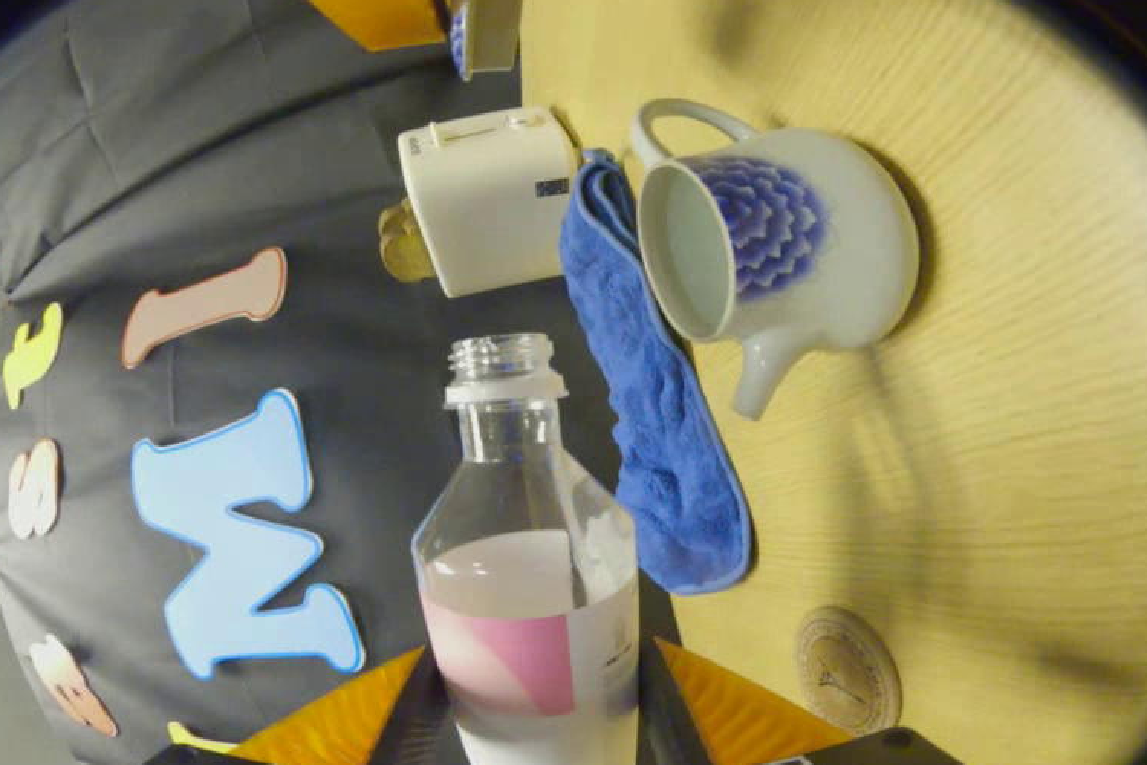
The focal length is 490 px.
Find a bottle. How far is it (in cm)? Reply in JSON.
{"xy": [525, 542], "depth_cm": 10.3}
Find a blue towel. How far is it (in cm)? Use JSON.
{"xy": [681, 496], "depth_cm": 34.3}
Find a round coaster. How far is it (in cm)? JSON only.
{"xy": [851, 683], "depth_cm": 19.3}
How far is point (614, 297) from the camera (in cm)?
36.3
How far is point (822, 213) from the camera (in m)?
0.11
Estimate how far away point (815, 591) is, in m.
0.23
